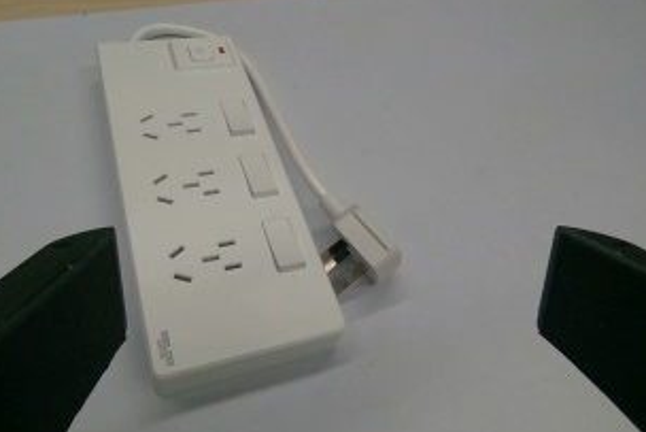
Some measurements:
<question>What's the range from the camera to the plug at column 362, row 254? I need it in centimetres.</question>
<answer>22 cm</answer>
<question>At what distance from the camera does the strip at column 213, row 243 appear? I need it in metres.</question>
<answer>0.22 m</answer>
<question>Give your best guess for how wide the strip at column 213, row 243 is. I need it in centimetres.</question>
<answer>8 cm</answer>
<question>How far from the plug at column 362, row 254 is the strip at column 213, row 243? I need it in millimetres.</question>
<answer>70 mm</answer>
